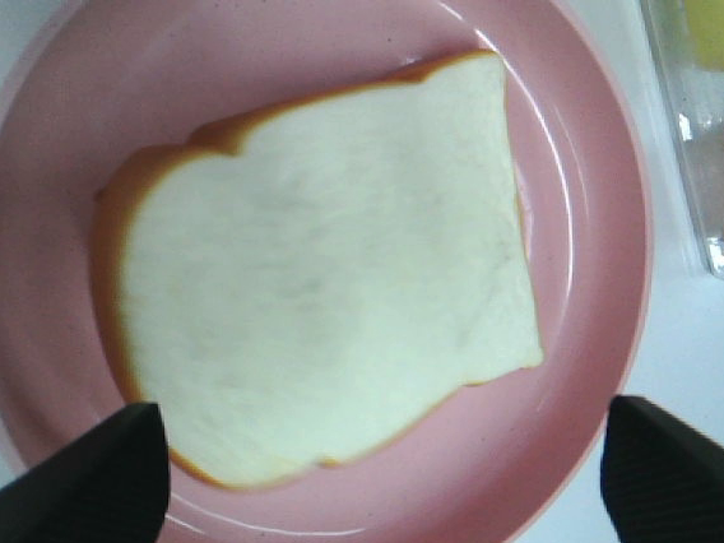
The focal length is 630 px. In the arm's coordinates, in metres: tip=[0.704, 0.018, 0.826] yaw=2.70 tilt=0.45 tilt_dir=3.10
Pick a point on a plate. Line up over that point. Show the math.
Plate: pixel (370, 534)
Where the gripper would land: (289, 351)
Gap right in the image ≈ 0.034 m
Gap up in the image ≈ -0.077 m
Image right, in the arm's axes = (cos(yaw), sin(yaw)) = (cos(2.70), sin(2.70)) = (-0.904, 0.427)
Image up, in the arm's axes = (-sin(yaw), cos(yaw)) = (-0.427, -0.904)
Move = gap right × image right + gap up × image up = 0.034 × (-0.904, 0.427) + (-0.077) × (-0.427, -0.904) = (0.002, 0.084) m
Target = tip + move = (0.704, 0.018) + (0.002, 0.084) = (0.706, 0.102) m
Distance to move = √(0.002² + 0.084²) = 0.084 m
Lined up to begin with (within 0.02 m)? 0.084 ≥ 0.02, so no
